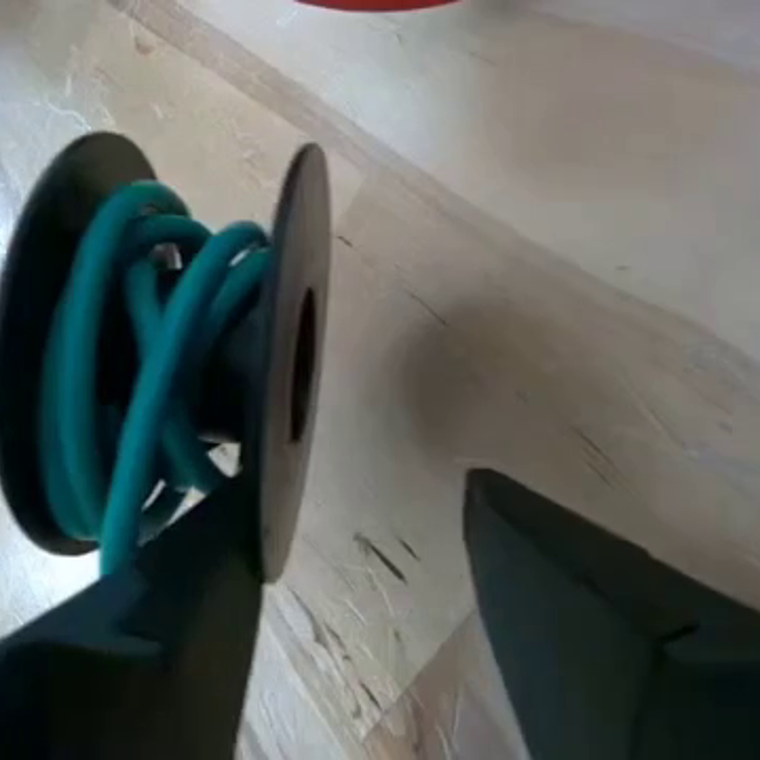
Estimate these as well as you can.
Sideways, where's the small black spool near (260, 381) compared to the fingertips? 0.6 in to the left.
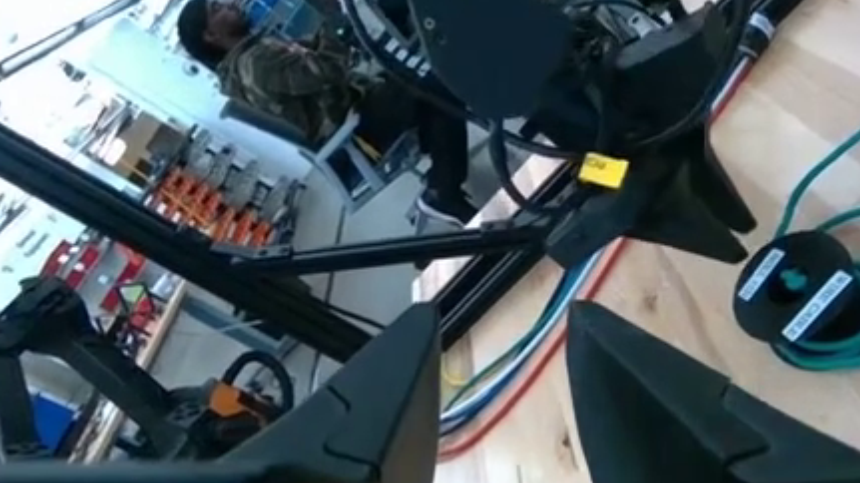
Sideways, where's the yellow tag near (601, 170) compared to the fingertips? 2.6 in to the right.
